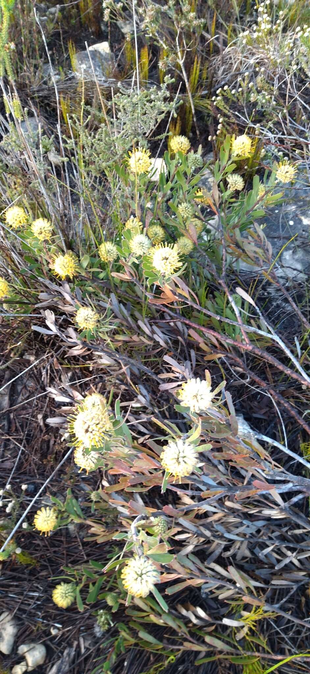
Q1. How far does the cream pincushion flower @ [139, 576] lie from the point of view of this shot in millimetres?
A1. 560 mm

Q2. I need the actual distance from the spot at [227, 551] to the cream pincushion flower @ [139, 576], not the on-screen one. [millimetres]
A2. 228 mm

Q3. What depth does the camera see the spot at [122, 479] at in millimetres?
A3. 655 mm

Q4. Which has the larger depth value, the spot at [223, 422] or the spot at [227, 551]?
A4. the spot at [227, 551]

